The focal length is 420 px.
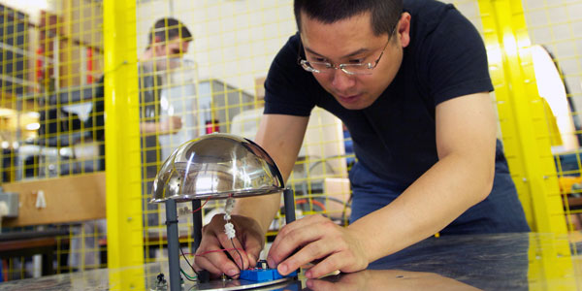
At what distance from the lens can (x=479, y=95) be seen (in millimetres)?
892

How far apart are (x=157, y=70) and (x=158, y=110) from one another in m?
0.34

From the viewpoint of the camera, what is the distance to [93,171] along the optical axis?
2584 millimetres

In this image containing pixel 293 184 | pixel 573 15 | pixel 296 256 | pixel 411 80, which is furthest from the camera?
pixel 573 15

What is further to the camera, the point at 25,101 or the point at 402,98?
the point at 25,101

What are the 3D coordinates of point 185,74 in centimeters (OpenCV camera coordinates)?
(-53, -36, 211)

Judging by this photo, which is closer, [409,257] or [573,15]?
[409,257]

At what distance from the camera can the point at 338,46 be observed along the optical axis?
0.81 meters

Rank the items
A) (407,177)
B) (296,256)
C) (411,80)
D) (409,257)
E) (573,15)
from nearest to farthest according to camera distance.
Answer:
(296,256) < (409,257) < (411,80) < (407,177) < (573,15)

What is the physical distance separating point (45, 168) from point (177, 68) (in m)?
1.47

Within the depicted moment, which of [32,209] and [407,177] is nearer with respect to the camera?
[407,177]

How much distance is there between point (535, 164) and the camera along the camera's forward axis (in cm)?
146

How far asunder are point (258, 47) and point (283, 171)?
9.68 ft

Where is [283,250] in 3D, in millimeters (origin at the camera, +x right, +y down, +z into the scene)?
(-11, 152, 605)

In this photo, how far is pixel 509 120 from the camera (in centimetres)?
152

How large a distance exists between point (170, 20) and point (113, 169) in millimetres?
1171

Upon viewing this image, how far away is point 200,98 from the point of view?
211 cm

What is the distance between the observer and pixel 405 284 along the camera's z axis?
52 cm

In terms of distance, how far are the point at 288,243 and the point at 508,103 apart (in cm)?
125

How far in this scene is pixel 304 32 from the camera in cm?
88

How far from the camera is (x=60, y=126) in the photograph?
270cm

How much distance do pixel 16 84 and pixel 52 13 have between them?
640mm

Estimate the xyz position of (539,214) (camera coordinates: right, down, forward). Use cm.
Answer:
(86, 24, 145)
